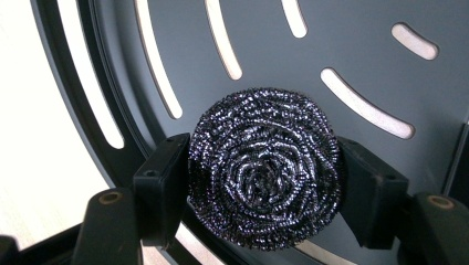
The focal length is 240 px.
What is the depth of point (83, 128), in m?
0.104
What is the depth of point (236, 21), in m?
0.128
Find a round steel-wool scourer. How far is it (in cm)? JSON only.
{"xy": [266, 160], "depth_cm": 6.3}
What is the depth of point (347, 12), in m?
0.121
